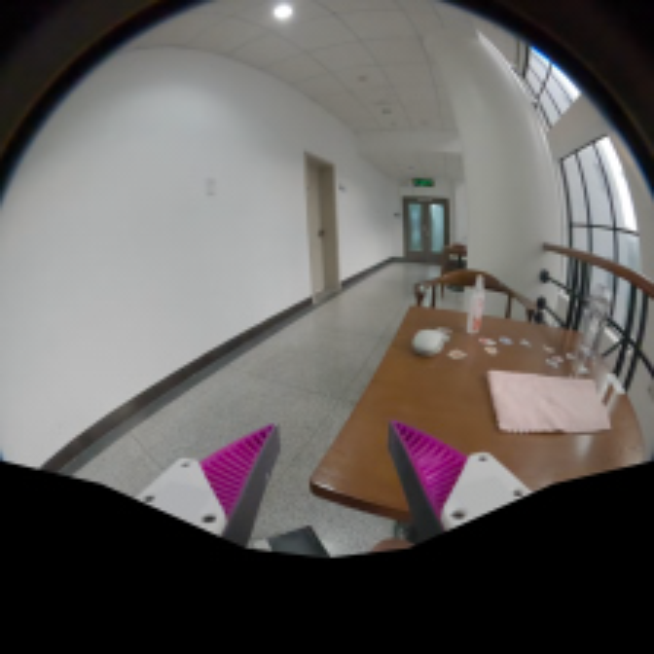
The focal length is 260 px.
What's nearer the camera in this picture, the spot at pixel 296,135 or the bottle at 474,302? the bottle at 474,302
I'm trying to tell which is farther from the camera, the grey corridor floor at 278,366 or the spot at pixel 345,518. the grey corridor floor at 278,366
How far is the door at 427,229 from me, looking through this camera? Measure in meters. roughly 6.457 meters
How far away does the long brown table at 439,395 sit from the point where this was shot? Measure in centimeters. roughly 38.4 centimeters
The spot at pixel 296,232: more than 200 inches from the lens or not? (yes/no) no
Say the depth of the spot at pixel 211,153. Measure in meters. roughly 1.598 meters
